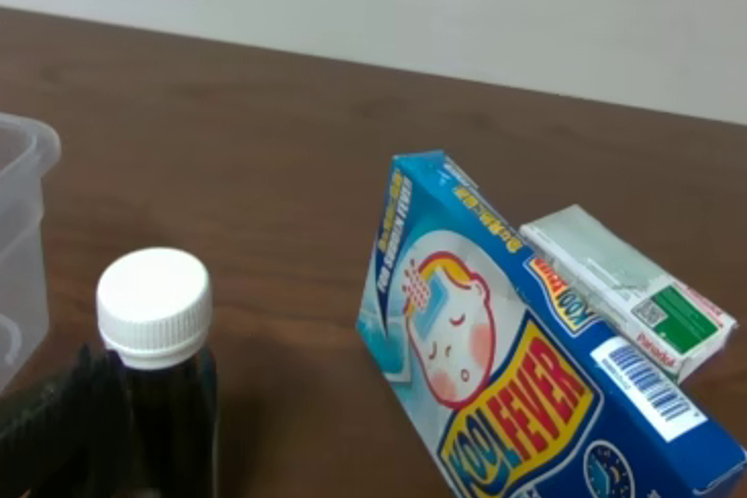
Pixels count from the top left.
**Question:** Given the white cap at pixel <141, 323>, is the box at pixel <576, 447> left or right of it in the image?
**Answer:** Right.

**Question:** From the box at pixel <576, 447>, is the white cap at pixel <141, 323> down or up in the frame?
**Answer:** Up.

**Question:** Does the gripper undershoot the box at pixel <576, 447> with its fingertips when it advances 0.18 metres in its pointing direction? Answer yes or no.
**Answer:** No.

